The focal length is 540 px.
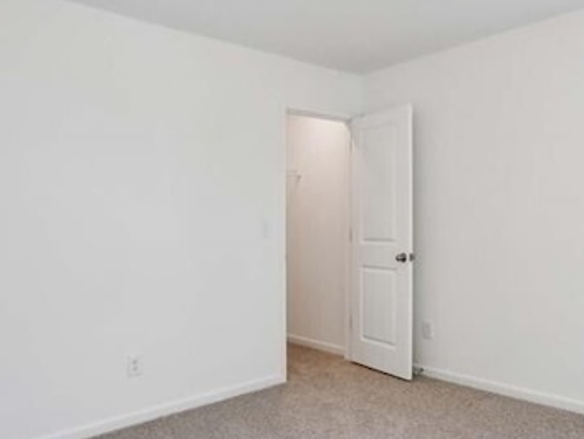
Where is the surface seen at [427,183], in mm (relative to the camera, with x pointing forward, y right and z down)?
(3966, 1024, -272)

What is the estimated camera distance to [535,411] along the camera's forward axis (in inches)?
122

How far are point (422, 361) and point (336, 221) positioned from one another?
1.52 metres

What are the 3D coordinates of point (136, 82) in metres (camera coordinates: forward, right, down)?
(3.37, -0.89, -0.80)

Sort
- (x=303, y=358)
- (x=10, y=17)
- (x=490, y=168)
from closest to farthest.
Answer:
(x=10, y=17), (x=490, y=168), (x=303, y=358)

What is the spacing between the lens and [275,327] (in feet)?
13.0

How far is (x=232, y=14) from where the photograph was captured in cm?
326

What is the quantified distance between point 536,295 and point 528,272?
155 mm

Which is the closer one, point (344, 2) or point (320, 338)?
point (344, 2)

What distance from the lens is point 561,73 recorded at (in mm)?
3111

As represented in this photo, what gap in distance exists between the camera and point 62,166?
10.2 feet

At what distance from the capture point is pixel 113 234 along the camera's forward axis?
3.28m

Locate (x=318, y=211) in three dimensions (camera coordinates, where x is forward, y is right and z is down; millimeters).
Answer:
(5111, 268, -75)

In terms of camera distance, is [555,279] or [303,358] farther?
[303,358]

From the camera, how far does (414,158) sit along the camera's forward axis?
4065 millimetres

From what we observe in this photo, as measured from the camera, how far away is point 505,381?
3.41m

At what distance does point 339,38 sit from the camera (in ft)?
11.9

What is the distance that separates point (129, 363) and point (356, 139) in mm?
2352

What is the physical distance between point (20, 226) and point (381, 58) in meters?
2.62

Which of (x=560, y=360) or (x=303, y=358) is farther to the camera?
(x=303, y=358)

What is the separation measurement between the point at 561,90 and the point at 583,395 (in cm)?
184

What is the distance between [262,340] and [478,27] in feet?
8.40

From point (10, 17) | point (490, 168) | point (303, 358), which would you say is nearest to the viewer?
point (10, 17)
